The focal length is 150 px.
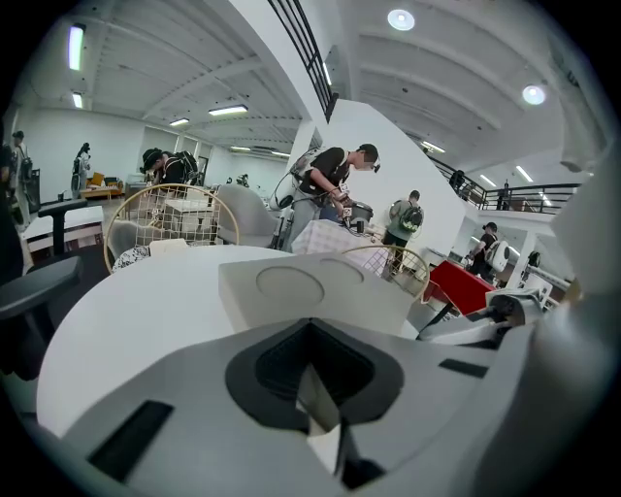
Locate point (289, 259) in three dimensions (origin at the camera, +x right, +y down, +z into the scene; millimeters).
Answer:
(-29, 18, 221)

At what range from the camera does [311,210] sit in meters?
1.32

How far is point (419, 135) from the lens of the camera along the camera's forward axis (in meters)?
4.34

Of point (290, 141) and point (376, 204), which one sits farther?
point (290, 141)

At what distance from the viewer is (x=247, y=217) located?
0.80 meters

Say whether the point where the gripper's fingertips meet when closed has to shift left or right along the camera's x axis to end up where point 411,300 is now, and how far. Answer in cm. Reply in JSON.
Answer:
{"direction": "right", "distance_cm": 16.1}

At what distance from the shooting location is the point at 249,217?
807 mm

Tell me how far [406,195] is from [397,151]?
1.03 meters

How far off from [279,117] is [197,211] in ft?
10.67

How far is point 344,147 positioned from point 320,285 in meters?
3.76

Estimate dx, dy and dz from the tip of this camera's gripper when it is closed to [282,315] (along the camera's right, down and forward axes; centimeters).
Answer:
(-3.0, 0.5, 0.8)

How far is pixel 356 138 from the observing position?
2.85 metres

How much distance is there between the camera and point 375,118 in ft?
8.57

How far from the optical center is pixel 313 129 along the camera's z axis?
2.44m

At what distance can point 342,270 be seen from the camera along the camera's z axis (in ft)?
0.79

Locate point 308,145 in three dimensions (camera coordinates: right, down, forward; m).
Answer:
(-0.010, -1.998, 2.511)

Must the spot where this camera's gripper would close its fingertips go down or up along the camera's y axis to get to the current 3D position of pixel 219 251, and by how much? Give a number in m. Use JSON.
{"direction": "up", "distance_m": 0.045}

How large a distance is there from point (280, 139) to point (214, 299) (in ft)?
18.04

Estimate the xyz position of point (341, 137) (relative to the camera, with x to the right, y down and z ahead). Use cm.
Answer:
(76.4, -260.0, 293.1)

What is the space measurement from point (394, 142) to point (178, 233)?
13.927 ft

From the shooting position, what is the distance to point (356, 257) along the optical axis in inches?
40.66

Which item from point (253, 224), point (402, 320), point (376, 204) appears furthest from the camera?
point (376, 204)

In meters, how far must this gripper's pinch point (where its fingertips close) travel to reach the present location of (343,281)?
0.10

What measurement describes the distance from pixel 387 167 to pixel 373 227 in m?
1.43

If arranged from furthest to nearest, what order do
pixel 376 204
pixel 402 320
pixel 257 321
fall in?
pixel 376 204
pixel 402 320
pixel 257 321

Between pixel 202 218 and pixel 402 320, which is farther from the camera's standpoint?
pixel 202 218
